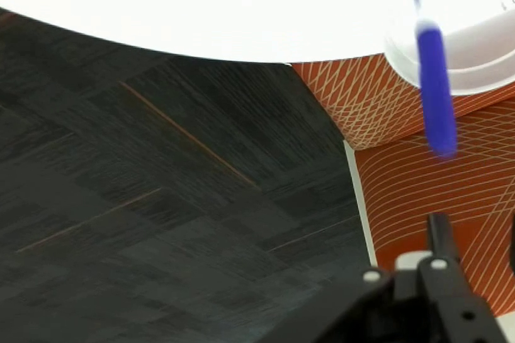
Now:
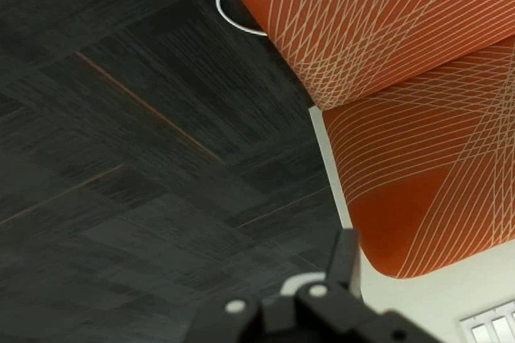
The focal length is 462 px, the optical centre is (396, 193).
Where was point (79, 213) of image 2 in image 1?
[118, 232]
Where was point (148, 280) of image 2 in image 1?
[181, 297]
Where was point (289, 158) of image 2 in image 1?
[323, 185]
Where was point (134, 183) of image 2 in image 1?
[171, 205]
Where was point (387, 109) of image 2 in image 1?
[420, 154]
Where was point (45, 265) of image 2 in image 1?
[85, 280]
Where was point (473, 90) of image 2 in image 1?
[511, 137]
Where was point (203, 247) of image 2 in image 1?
[236, 268]
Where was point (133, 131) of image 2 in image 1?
[172, 157]
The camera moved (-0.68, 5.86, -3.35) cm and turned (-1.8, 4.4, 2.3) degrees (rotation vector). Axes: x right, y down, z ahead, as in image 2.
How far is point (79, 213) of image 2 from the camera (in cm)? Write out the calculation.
Same point in image 1: (118, 232)
Lens distortion: small
Without the rotation = (118, 232) rotated by (1.8, -4.4, -2.3) degrees = (70, 231)
Disparity in y = 231 - 213 = 18 px
Pixels from centre = 231 - 193 = 38 px
Depth = (focal length · move down - pixels from centre · move ahead) / disparity = (462 · 5.86 - 38 · (-3.35)) / 18 = (2707.32 - (-127.3)) / 18 = 2834.62 / 18 = 157.5 cm
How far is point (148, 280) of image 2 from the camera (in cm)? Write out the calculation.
Same point in image 1: (181, 297)
Lens distortion: small
Without the rotation = (181, 297) rotated by (1.8, -4.4, -2.3) degrees = (142, 295)
Disparity in y = 295 - 280 = 15 px
Pixels from centre = 295 - 193 = 102 px
Depth = (focal length · move down - pixels from centre · move ahead) / disparity = (462 · 5.86 - 102 · (-3.35)) / 15 = (2707.32 - (-341.7)) / 15 = 3049.02 / 15 = 203.3 cm
